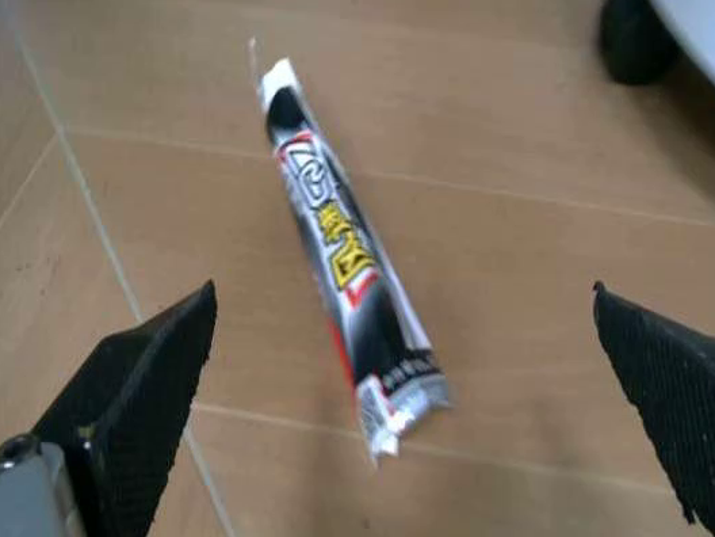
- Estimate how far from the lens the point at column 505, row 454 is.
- 0.209 meters
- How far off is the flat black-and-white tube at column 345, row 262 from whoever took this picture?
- 0.228 meters
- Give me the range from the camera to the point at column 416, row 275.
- 0.257 meters
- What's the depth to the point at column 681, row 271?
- 0.260 meters
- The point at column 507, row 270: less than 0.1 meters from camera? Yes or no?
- No
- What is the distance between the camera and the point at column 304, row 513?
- 0.196 meters
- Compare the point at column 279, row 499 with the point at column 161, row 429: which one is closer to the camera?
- The point at column 161, row 429
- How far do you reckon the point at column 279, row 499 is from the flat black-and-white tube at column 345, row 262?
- 0.092 meters
